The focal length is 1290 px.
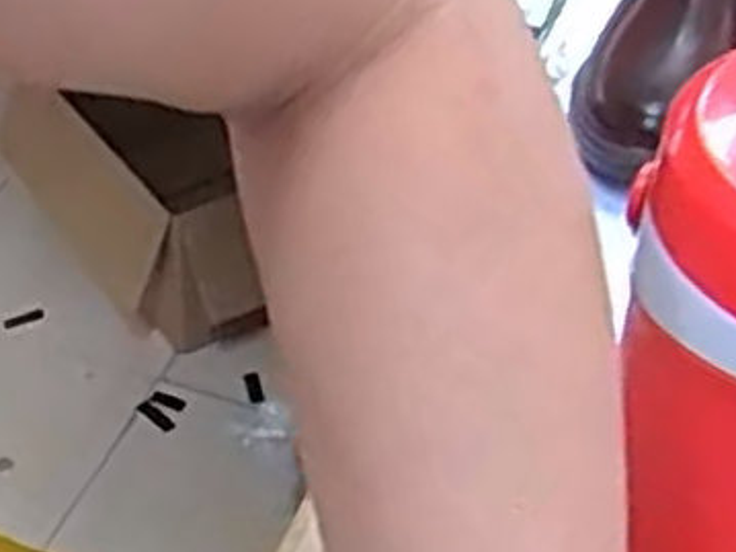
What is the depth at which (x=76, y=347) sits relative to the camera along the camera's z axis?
65.68 inches

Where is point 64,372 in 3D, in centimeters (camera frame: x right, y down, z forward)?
(-39.5, 12.5, 165.1)

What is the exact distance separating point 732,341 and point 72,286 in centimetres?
146.6

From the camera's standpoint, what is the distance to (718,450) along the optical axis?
35.7 cm

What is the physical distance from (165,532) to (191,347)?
263 mm

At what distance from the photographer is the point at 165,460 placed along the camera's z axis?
5.133 feet

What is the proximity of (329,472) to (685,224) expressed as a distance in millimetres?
127

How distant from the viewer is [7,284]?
68.54 inches

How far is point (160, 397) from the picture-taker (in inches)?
63.63

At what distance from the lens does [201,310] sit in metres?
1.62

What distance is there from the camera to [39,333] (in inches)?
66.68

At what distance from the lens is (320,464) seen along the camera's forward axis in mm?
274

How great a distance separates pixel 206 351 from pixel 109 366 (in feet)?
0.42

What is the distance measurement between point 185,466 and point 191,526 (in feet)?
0.28

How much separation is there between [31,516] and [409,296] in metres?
1.39

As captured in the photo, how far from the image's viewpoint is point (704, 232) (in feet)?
1.10

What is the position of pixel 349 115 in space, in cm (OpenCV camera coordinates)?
(-0.4, -3.1, 25.4)

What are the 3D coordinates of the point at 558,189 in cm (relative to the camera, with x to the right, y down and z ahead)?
(3.8, -1.7, 26.9)
